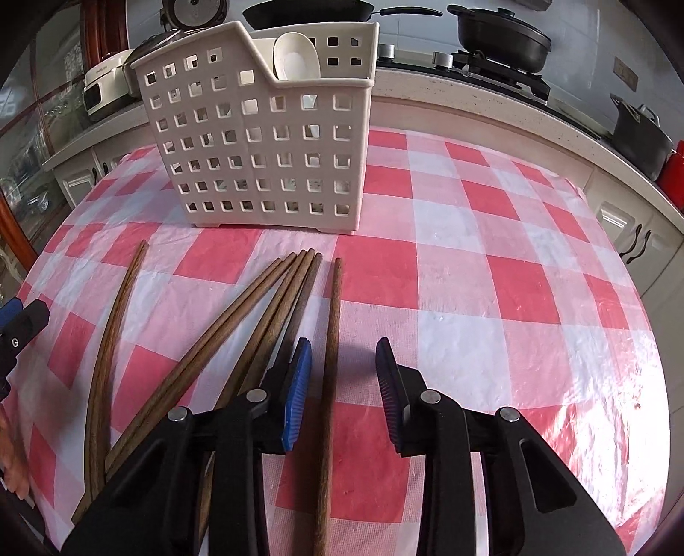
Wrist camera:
Depth check: which is nearer the camera, the surface at (186, 99) or the surface at (551, 150)? -> The surface at (186, 99)
How far does the surface at (299, 198) lie from the point of view of this shot? I need it in inches. Roughly is fine. Don't use digits. -> Six inches
how far behind the surface at (244, 78), depth-wise, is the surface at (277, 235)? I need it in inches. Roughly is fine. Don't use digits. -> Three inches
How far into the scene is the surface at (169, 261), counting from the camera? I need it in inches. Roughly is fine. Don't use digits. -> Seven inches
Depth estimate for the surface at (475, 285), please. I need it in inches. Roughly is fine. Don't use digits. -> Six inches
How distant is the surface at (475, 285) from the surface at (299, 198)? I need it in inches. Roughly is fine. Don't use digits. -> Five inches
